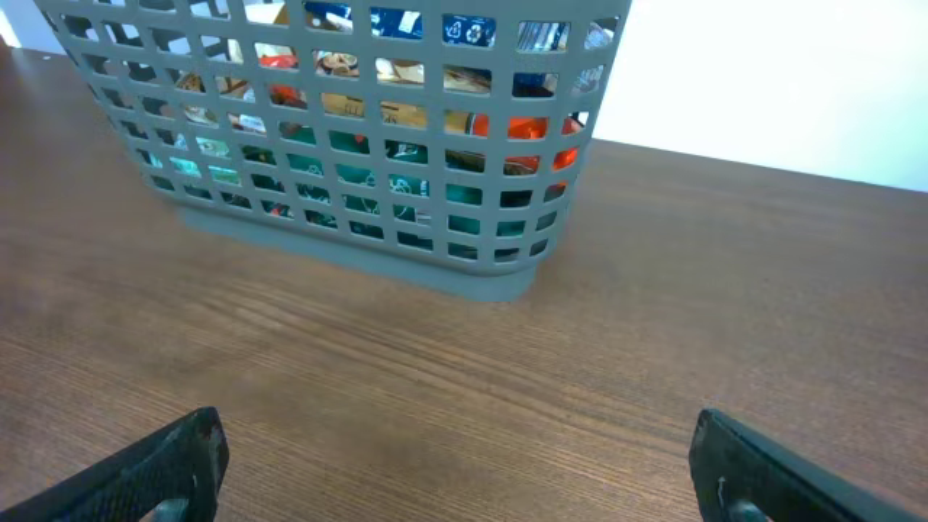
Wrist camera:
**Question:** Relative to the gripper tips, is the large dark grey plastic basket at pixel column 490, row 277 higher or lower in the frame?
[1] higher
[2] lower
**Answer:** 1

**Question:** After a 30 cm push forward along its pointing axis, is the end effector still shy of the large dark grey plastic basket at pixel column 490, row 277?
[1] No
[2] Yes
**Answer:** 1

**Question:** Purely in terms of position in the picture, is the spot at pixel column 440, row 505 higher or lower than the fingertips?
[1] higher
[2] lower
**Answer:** 2

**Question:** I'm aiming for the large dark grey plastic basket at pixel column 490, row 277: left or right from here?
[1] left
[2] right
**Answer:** 2

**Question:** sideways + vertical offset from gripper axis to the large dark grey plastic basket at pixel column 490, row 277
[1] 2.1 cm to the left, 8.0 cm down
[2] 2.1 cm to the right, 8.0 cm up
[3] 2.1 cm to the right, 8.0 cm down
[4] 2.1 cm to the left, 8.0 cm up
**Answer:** 3

